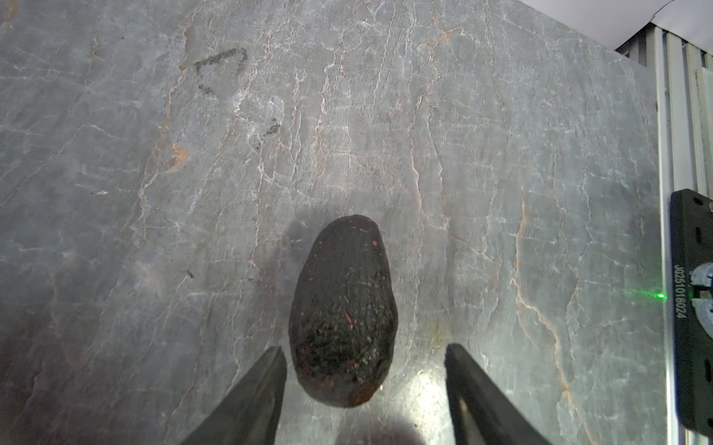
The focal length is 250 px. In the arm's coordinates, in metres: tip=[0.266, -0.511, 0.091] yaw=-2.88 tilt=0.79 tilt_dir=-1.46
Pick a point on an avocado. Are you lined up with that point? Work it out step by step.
Avocado: pixel (344, 308)
Going straight down, the gripper lands at: (355, 361)
Offset right in the picture: about -0.005 m
Offset up in the picture: about 0.018 m
Picture right, in the arm's axes = (cos(yaw), sin(yaw)) = (cos(-2.88), sin(-2.88)) = (-0.966, -0.259)
Picture up, in the arm's axes = (-sin(yaw), cos(yaw)) = (0.259, -0.966)
Move = offset right * picture right + offset up * picture up = -0.005 * (-0.966, -0.259) + 0.018 * (0.259, -0.966) = (0.009, -0.016) m
Target = tip + move = (0.266, -0.511) + (0.009, -0.016) = (0.275, -0.527) m
Distance to move = sqrt(0.009^2 + (-0.016)^2) = 0.018 m
Lined up (within 0.02 m)? 0.018 < 0.02, so yes
